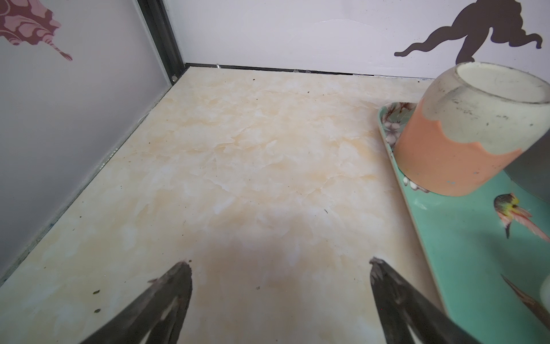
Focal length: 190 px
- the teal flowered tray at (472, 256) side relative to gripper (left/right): right
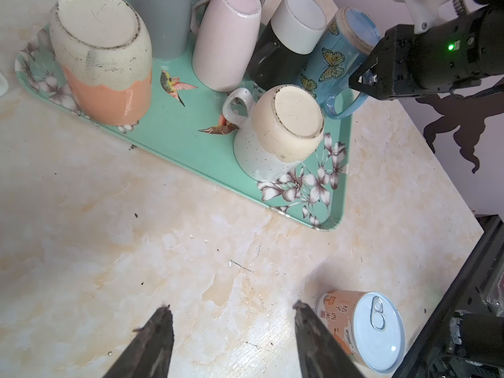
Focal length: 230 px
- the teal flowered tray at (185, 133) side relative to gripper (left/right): left
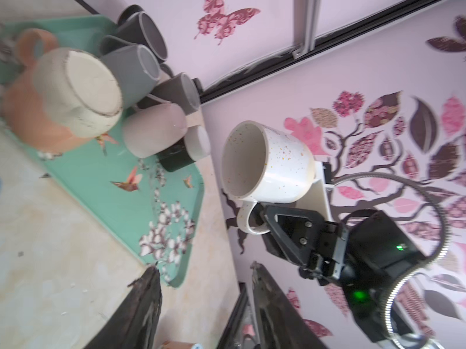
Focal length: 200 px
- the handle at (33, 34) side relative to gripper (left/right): left
